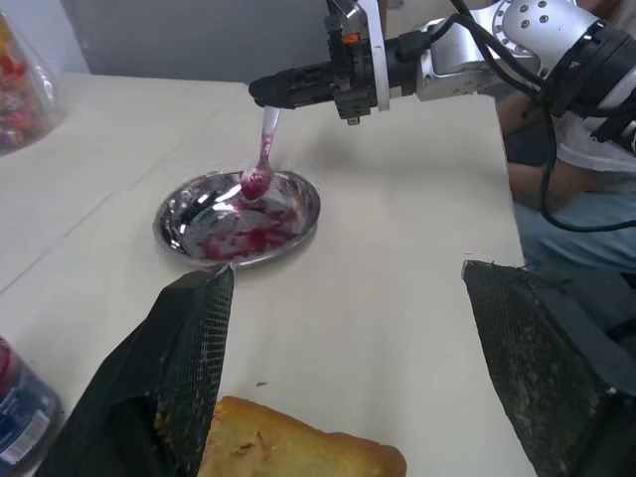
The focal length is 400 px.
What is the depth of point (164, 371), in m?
0.060
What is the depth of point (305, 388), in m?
0.232
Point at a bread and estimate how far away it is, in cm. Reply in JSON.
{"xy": [254, 441], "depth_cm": 19.3}
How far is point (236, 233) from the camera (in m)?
0.341
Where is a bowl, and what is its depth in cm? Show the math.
Pixel: (206, 224)
Edge pixels: (155, 219), (317, 219)
Apparent span = 317 - 155 = 162 px
Physical span ≈ 13.4 cm
Depth = focal length × physical span / apparent span = 400 × 13.4 / 162 = 33.1 cm
